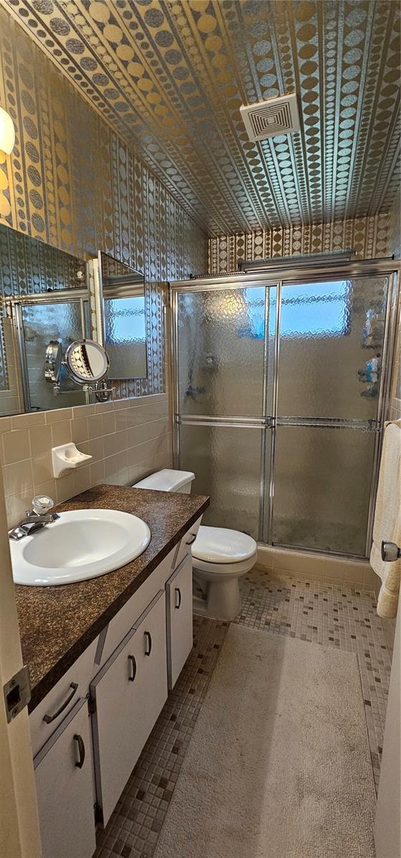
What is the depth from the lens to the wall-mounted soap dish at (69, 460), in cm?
138.5
